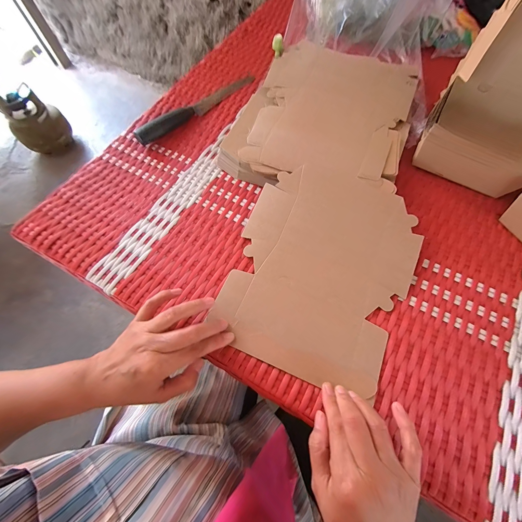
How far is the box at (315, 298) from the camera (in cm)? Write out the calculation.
Opposite edges: (382, 179), (317, 387)
True size ≈ 26.7 cm
Apparent size = sqrt((382 - 317)^2 + (387 - 179)^2) = 218 px
Focal length ≈ 260 px
Depth = focal length * true size / apparent size = 260 * 26.7 / 218 = 31.8 cm
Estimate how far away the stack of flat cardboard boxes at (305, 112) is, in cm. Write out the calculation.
Opposite edges: (224, 139), (407, 137)
True size ≈ 29.6 cm
Apparent size = sqrt((407 - 224)^2 + (139 - 137)^2) = 183 px
Depth = focal length * true size / apparent size = 260 * 29.6 / 183 = 42.1 cm
